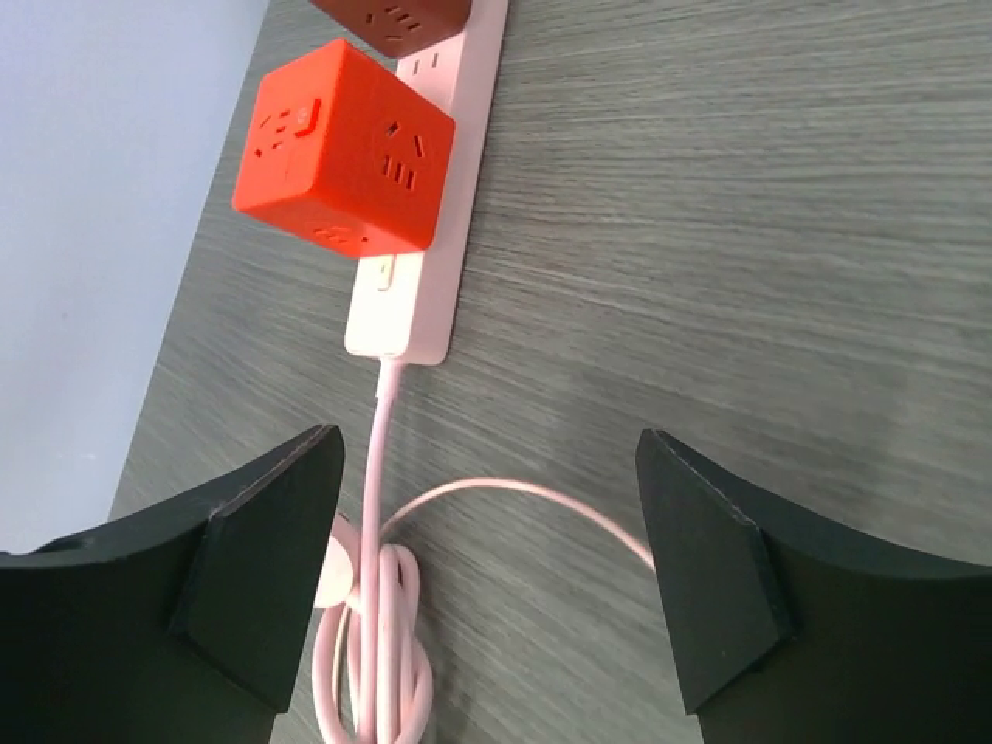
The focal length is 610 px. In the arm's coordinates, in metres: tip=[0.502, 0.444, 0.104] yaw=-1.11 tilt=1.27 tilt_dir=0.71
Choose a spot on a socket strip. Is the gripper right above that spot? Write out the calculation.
Socket strip: at (405, 298)
Going straight down, the gripper lands at: (632, 478)
Gap right in the picture ~ -0.084 m
Gap up in the picture ~ 0.078 m
Picture right, in the arm's axes = (cos(yaw), sin(yaw)) = (cos(-1.11), sin(-1.11)) = (0.445, -0.896)
Picture up, in the arm's axes = (-sin(yaw), cos(yaw)) = (0.896, 0.445)
Move = gap right * picture right + gap up * picture up = -0.084 * (0.445, -0.896) + 0.078 * (0.896, 0.445) = (0.033, 0.110) m
Goal = tip + move = (0.502, 0.444) + (0.033, 0.110) = (0.535, 0.554) m
Distance to move = sqrt(0.033**2 + 0.110**2) = 0.115 m
Lined up (within 0.02 m)? 0.115 >= 0.02, so no
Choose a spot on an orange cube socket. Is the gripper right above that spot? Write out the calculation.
Orange cube socket: at (346, 146)
Going straight down, the gripper lands at: (632, 478)
Gap right in the picture ~ -0.061 m
Gap up in the picture ~ 0.113 m
Picture right, in the arm's axes = (cos(yaw), sin(yaw)) = (cos(-1.11), sin(-1.11)) = (0.445, -0.896)
Picture up, in the arm's axes = (-sin(yaw), cos(yaw)) = (0.896, 0.445)
Move = gap right * picture right + gap up * picture up = -0.061 * (0.445, -0.896) + 0.113 * (0.896, 0.445) = (0.074, 0.105) m
Goal = tip + move = (0.502, 0.444) + (0.074, 0.105) = (0.576, 0.549) m
Distance to move = sqrt(0.074**2 + 0.105**2) = 0.128 m
Lined up (within 0.02 m)? 0.128 >= 0.02, so no
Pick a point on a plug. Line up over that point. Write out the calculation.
Plug: at (394, 27)
Going straight down, the gripper lands at: (632, 478)
Gap right in the picture ~ -0.070 m
Gap up in the picture ~ 0.196 m
Picture right, in the arm's axes = (cos(yaw), sin(yaw)) = (cos(-1.11), sin(-1.11)) = (0.445, -0.896)
Picture up, in the arm's axes = (-sin(yaw), cos(yaw)) = (0.896, 0.445)
Move = gap right * picture right + gap up * picture up = -0.070 * (0.445, -0.896) + 0.196 * (0.896, 0.445) = (0.144, 0.150) m
Goal = tip + move = (0.502, 0.444) + (0.144, 0.150) = (0.646, 0.594) m
Distance to move = sqrt(0.144**2 + 0.150**2) = 0.208 m
Lined up before the move (within 0.02 m)? 0.208 >= 0.02, so no
